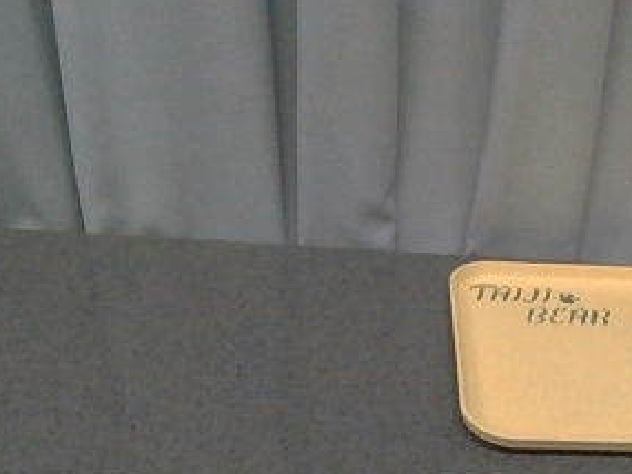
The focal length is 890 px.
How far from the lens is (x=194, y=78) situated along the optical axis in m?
0.72

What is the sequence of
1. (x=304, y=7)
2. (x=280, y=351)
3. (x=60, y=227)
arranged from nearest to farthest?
1. (x=280, y=351)
2. (x=304, y=7)
3. (x=60, y=227)

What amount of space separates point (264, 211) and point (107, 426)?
0.27 meters

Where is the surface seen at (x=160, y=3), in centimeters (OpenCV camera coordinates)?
(-11.1, -16.9, 69.6)

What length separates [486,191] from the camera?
0.71 metres

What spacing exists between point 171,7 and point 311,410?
0.32 metres

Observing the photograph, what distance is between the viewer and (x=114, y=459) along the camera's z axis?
1.708 feet

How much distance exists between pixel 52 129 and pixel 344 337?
0.31 metres

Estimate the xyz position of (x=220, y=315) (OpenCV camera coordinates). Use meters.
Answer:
(-0.070, 0.060, 0.672)

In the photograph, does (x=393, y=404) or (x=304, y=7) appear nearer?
(x=393, y=404)

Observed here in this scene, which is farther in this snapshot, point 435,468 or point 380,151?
point 380,151

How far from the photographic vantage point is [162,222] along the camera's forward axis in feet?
2.58

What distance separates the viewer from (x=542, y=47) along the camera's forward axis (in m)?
0.65

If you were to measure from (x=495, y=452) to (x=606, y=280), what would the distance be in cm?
25.0

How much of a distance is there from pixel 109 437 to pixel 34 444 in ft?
0.14

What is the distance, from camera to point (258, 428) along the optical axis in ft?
1.78

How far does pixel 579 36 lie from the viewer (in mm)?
647

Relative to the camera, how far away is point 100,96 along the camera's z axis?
2.428 feet

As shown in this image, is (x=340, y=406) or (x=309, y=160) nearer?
(x=340, y=406)

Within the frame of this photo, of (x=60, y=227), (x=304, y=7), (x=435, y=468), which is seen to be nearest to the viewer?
(x=435, y=468)

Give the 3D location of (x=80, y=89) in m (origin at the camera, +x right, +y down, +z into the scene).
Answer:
(-0.181, -0.112, 0.741)

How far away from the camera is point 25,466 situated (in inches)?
20.36

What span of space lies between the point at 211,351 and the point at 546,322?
0.25 metres
